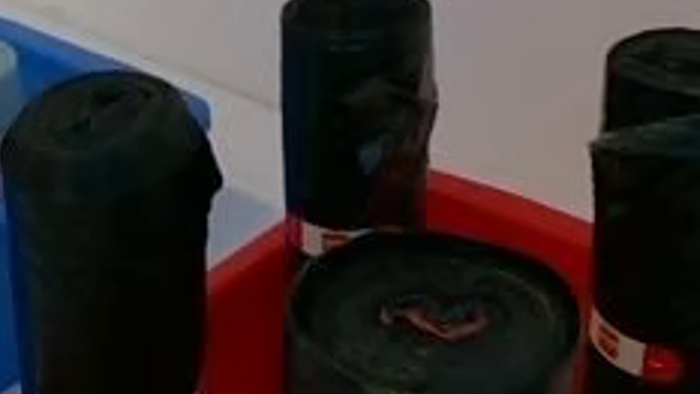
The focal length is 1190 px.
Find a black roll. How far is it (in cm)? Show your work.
Pixel: (356, 25)
Endpoints: (284, 101), (434, 94)
Apparent size = √((434 - 284)² + (101 - 94)²) = 150 px
Real size ≈ 4.0 cm
Depth = focal length × real size / apparent size = 1190 × 4.0 / 150 = 31.7 cm
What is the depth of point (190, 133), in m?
0.237
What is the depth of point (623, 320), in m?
0.288
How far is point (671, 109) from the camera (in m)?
0.260
